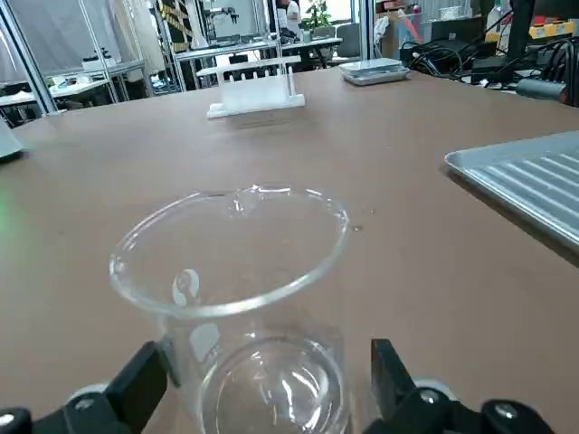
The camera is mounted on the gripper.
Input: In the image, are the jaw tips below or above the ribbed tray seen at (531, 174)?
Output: In the image, the jaw tips are below the ribbed tray seen at (531, 174).
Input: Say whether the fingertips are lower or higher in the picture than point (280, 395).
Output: In the picture, the fingertips appear higher than point (280, 395).
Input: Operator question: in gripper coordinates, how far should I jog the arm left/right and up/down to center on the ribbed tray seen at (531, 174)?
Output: Move 0.241 m to the right and 0.076 m up.
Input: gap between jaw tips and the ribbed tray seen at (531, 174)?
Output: Distance is 0.317 m.
